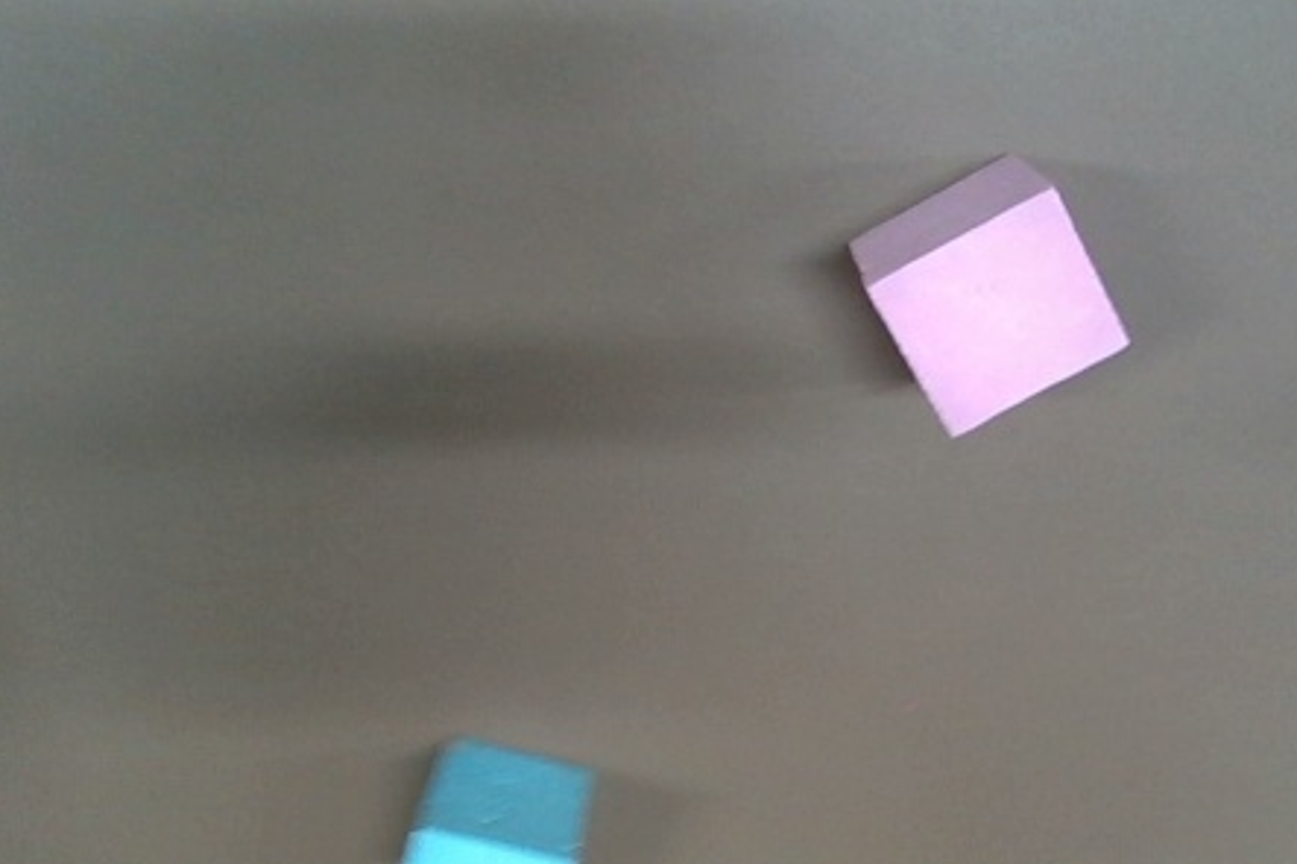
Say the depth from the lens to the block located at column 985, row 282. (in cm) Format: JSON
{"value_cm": 34.7}
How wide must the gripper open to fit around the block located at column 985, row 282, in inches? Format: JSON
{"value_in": 2.5}
